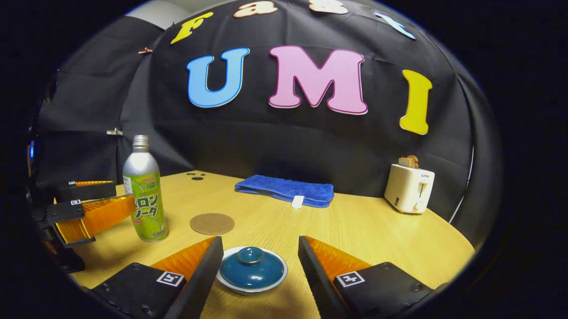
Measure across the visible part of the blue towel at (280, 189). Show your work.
True size ≈ 37.1 cm
Edge pixels: (235, 184), (332, 196)
Size in pixels = √((332 - 235)² + (196 - 184)²) = 98 px
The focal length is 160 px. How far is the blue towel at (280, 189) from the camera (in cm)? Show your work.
Depth = focal length × true size / size in pixels = 160 × 37.1 / 98 = 60.6 cm
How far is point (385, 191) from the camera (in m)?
0.55
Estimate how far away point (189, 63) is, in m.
0.60
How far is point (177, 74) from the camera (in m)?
0.64
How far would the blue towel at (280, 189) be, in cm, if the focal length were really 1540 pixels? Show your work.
Depth = focal length × true size / size in pixels = 1540 × 37.1 / 98 = 583.0 cm
